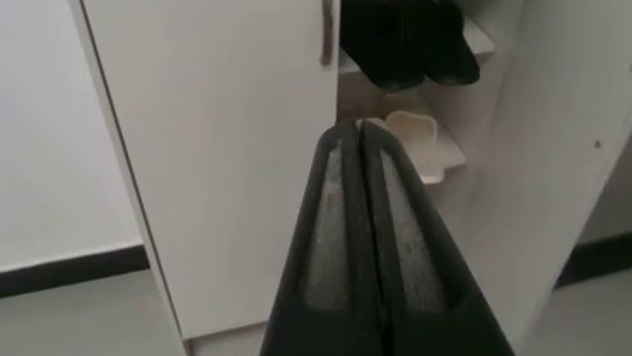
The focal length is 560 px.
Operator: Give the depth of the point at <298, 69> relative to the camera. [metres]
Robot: 0.574
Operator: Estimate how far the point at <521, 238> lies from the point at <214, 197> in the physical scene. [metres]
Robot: 0.413
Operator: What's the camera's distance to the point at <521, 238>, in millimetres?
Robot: 762
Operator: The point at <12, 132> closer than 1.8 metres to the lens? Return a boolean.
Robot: True
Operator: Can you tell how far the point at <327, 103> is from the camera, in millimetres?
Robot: 616
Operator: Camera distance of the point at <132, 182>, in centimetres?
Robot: 60.0
